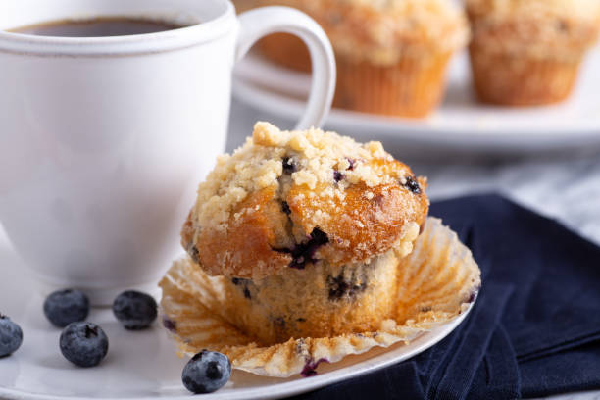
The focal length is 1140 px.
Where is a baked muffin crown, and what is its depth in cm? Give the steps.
Position in the image: (302, 205)
Edge pixels: (186, 223), (425, 185)
Span in the image = sqrt((425 - 186)**2 + (223 - 185)**2) = 242 px
Real span ~ 7.4 cm
Distance = focal length * real span / span in the image = 1140 * 7.4 / 242 = 34.9 cm
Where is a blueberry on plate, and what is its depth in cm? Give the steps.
Position in the image: (83, 343)
Edge pixels: (61, 333), (105, 353)
Span in the image = sqrt((105 - 61)**2 + (353 - 333)**2) = 48 px
Real span ~ 1.5 cm
Distance = focal length * real span / span in the image = 1140 * 1.5 / 48 = 35.6 cm
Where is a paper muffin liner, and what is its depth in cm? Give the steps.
Position in the image: (412, 318)
Edge pixels: (171, 332), (479, 285)
Span in the image = sqrt((479 - 171)**2 + (332 - 285)**2) = 312 px
Real span ~ 10.2 cm
Distance = focal length * real span / span in the image = 1140 * 10.2 / 312 = 37.3 cm
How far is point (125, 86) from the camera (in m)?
0.37
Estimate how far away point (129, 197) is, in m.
0.39
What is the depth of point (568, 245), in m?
0.45
